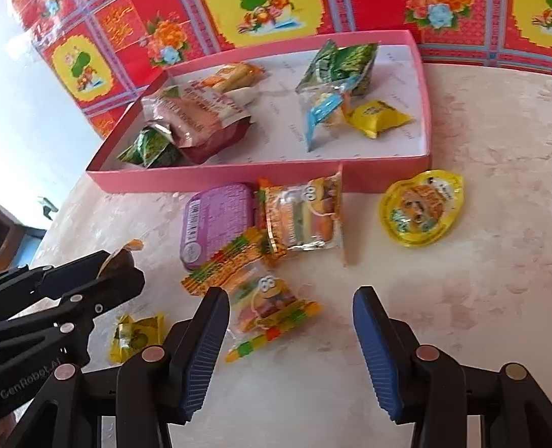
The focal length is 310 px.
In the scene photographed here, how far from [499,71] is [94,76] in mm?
505

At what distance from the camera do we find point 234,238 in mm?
171

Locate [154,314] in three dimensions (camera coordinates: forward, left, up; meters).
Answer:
(0.180, 0.077, -0.057)

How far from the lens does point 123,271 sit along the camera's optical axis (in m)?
0.164

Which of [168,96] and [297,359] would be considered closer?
[297,359]

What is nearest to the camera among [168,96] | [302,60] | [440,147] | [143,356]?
[143,356]

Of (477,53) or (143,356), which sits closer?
(143,356)

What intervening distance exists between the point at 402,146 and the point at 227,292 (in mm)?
145

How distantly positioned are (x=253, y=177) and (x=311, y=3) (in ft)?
0.613

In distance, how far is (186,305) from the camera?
0.177 meters

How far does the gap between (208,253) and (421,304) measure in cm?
11.6

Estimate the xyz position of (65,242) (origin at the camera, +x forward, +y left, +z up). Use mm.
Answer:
(251, 205, -20)

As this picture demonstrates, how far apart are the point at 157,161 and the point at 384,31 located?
231mm

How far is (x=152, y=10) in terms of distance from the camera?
267 millimetres

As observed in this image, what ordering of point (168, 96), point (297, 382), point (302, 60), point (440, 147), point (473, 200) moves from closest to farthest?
point (297, 382) → point (473, 200) → point (440, 147) → point (168, 96) → point (302, 60)

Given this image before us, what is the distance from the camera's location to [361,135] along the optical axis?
0.209 meters

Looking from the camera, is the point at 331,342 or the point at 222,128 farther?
the point at 222,128

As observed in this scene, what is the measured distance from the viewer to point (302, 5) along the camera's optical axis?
0.784ft

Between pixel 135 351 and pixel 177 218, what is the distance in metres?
0.103

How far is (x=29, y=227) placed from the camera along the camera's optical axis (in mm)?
1246

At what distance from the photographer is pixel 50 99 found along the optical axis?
0.423 metres

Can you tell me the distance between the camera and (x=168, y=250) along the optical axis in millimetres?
205

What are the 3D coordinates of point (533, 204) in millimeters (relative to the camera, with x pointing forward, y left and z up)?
(140, -155, 11)
